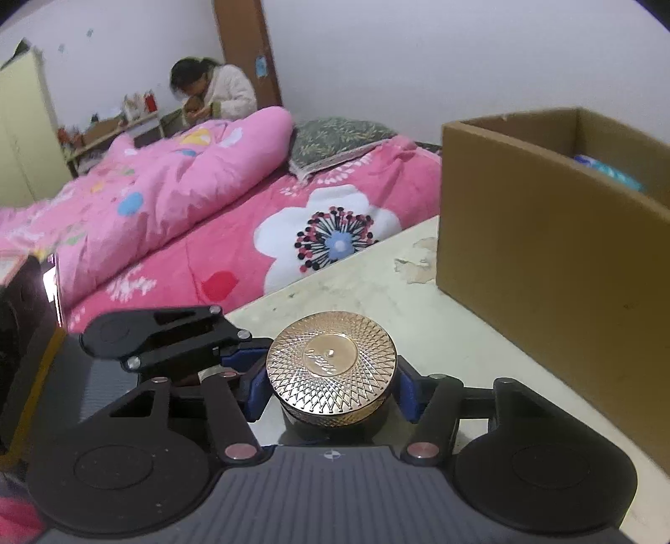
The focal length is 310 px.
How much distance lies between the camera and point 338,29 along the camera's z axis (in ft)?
4.07

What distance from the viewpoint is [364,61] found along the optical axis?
1277mm

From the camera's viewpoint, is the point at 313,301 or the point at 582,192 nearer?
the point at 582,192

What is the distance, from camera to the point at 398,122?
1.38 metres

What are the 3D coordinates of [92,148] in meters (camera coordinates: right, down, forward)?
(-1.690, -0.946, 1.567)

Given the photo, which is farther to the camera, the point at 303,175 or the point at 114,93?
the point at 114,93

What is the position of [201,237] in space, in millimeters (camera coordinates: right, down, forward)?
(-197, -67, 436)

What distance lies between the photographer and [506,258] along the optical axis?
0.14 metres

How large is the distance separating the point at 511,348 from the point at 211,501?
17.7 centimetres

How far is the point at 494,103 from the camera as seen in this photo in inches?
37.01

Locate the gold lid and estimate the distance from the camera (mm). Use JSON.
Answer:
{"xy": [332, 362], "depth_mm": 110}

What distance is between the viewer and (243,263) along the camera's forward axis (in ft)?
1.24

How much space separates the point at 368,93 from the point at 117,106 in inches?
73.35

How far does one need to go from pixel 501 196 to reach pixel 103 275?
0.51 meters

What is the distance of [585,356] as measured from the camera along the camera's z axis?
0.385ft

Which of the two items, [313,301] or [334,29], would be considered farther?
[334,29]

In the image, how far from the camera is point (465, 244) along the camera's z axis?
166mm

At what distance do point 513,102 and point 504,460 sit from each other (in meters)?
1.25
